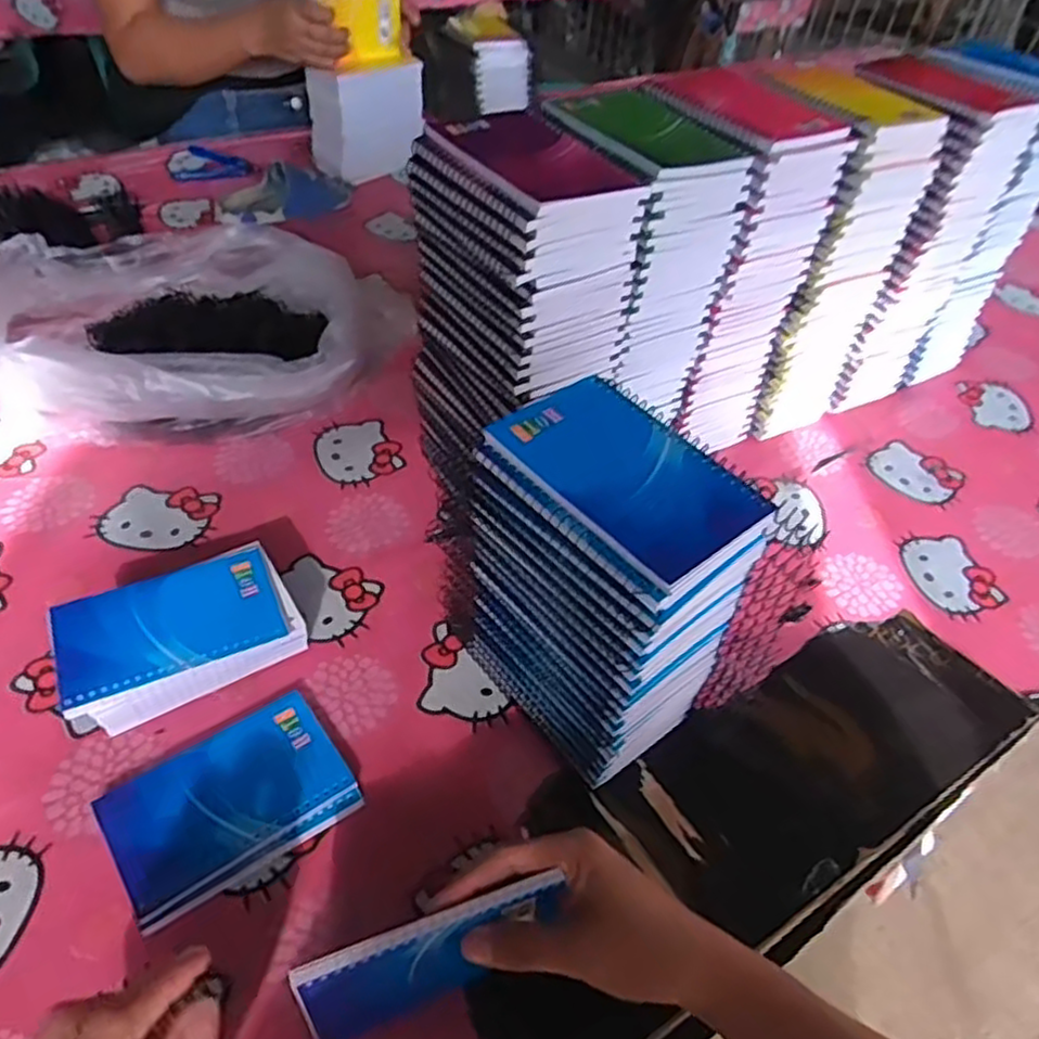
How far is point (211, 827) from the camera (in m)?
0.441
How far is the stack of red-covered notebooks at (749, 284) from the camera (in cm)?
62.9
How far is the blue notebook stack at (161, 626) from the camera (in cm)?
49.5
